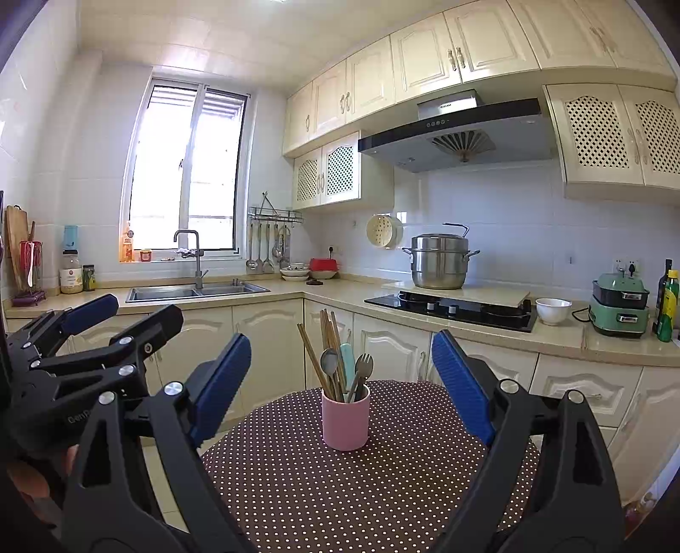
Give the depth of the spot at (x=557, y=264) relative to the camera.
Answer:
approx. 3.1 feet
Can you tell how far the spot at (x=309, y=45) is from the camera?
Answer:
approx. 4.1 feet
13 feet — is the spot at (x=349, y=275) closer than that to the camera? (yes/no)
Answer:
yes
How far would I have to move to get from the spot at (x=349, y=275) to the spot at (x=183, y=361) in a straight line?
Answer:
approx. 4.4 feet
